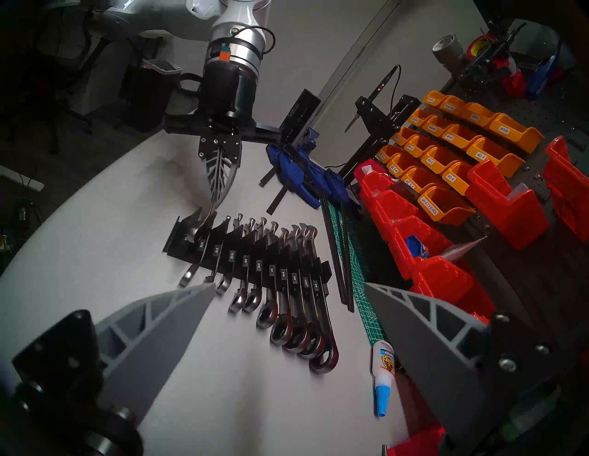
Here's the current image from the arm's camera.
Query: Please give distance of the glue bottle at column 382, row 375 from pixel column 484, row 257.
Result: approximately 13.0 inches
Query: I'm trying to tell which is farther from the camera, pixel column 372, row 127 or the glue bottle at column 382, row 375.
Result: pixel column 372, row 127
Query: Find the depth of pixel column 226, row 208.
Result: approximately 14.1 inches
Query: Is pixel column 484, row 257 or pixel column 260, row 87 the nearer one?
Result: pixel column 484, row 257
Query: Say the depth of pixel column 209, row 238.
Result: approximately 10.1 inches
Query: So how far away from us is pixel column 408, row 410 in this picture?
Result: approximately 10.6 inches
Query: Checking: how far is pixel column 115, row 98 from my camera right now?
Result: approximately 73.7 inches
